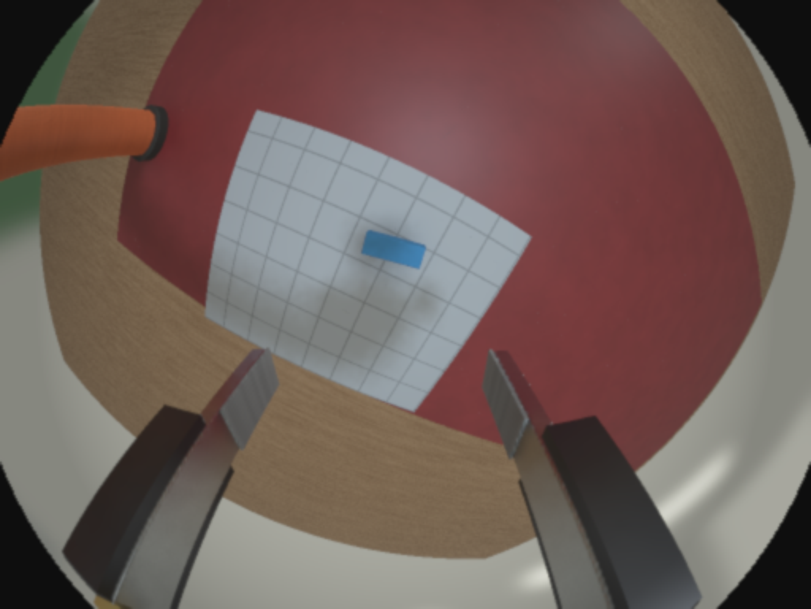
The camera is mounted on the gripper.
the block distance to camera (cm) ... 28.4
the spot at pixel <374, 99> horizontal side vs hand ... left
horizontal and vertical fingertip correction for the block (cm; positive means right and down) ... [0.1, -1.1]
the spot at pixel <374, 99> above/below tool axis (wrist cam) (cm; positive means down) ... -18.3
